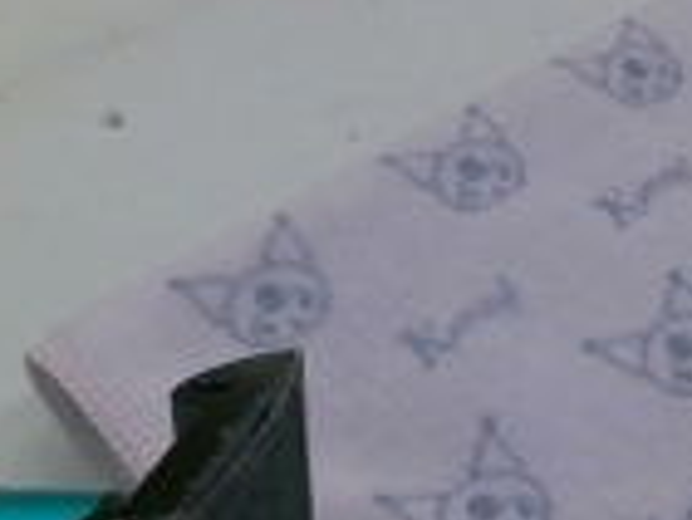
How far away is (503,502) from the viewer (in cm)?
18.3

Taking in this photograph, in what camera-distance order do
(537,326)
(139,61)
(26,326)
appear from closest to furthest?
(537,326) → (26,326) → (139,61)

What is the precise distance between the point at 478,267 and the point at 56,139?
0.376 feet

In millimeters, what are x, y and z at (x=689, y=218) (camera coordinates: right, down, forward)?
(74, -9, 224)

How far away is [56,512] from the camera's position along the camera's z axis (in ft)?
0.266

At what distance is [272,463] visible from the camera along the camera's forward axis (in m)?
0.092

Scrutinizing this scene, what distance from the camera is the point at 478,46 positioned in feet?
0.952

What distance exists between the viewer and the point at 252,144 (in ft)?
0.880

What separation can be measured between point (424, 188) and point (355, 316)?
35 mm

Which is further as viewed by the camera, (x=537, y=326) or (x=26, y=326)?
(x=26, y=326)

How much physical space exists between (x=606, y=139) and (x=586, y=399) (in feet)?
0.226

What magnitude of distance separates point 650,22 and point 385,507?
0.485 ft

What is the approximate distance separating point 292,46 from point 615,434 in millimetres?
150

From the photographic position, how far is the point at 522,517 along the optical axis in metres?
0.181

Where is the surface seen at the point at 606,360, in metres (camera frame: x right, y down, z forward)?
(0.051, 0.019, 0.202)

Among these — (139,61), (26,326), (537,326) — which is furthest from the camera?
(139,61)

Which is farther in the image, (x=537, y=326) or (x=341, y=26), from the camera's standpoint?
(x=341, y=26)

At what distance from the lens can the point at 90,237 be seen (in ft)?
0.817

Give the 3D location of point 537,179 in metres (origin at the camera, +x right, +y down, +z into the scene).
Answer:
(0.042, -0.018, 0.231)

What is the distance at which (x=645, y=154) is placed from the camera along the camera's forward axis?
0.773 ft

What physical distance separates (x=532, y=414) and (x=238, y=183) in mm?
99

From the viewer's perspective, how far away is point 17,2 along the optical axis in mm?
313
